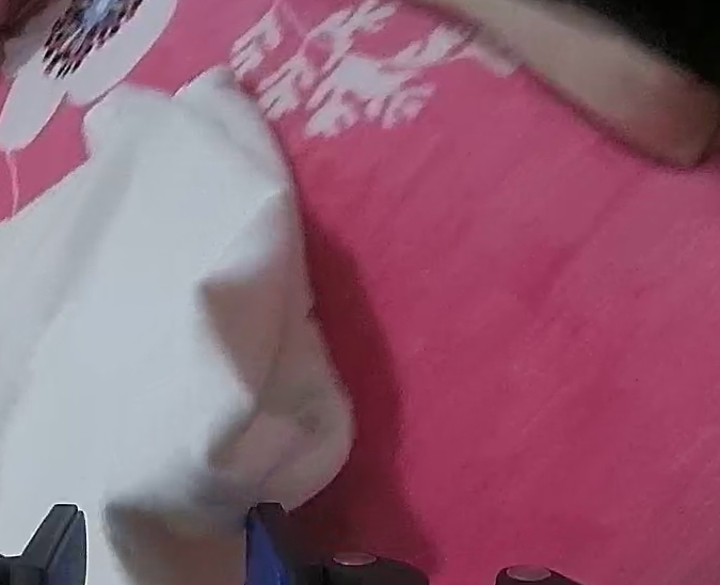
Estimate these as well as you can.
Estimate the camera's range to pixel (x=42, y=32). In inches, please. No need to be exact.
22
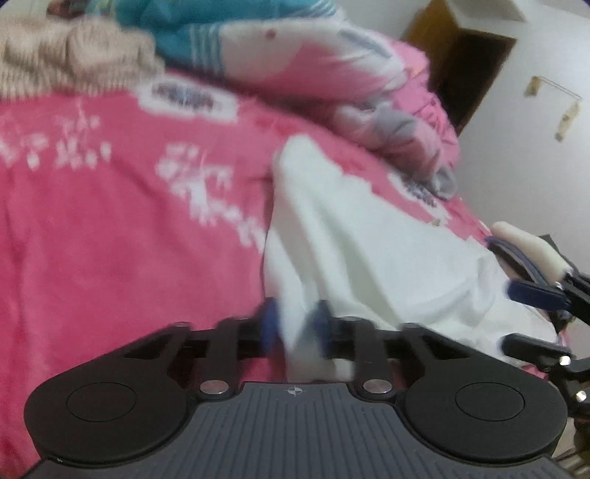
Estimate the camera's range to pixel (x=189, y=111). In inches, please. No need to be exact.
14
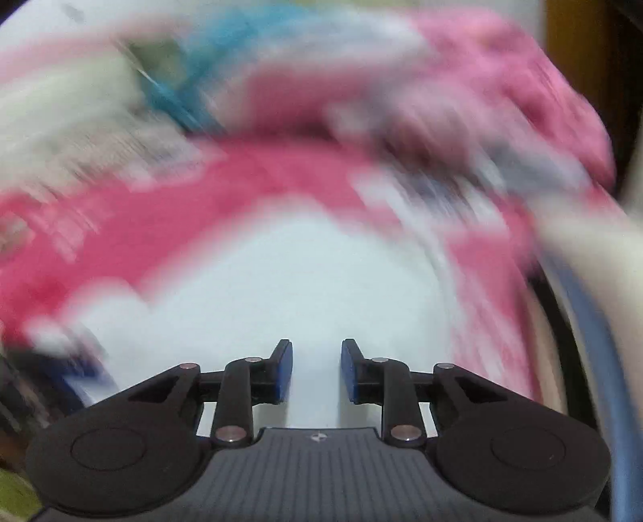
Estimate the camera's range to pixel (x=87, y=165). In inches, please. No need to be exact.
21
